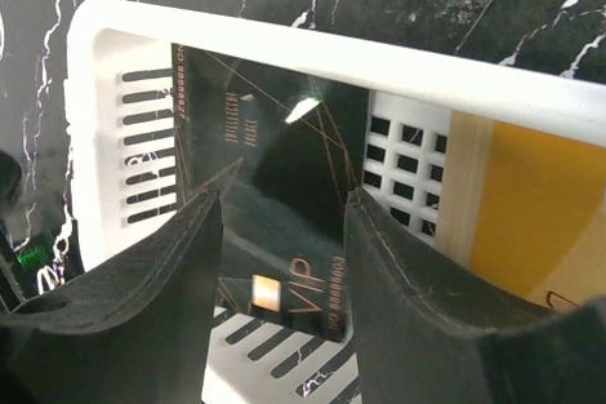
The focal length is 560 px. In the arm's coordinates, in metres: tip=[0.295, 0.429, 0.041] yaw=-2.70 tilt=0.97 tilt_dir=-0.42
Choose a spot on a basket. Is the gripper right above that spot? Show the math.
Basket: at (281, 378)
Spot straight below the gripper: (309, 189)
Error right in the image ≈ 0.002 m
Error up in the image ≈ -0.051 m
Image right, in the arm's axes = (cos(yaw), sin(yaw)) = (cos(-2.70), sin(-2.70)) = (-0.904, -0.427)
Image up, in the arm's axes = (-sin(yaw), cos(yaw)) = (0.427, -0.904)
Move = error right * image right + error up * image up = 0.002 * (-0.904, -0.427) + (-0.051) * (0.427, -0.904) = (-0.024, 0.045) m
Goal = tip + move = (0.295, 0.429) + (-0.024, 0.045) = (0.271, 0.474) m
Length of the move = sqrt((-0.024)^2 + 0.045^2) = 0.051 m
Lined up (within 0.02 m)? 0.051 >= 0.02, so no
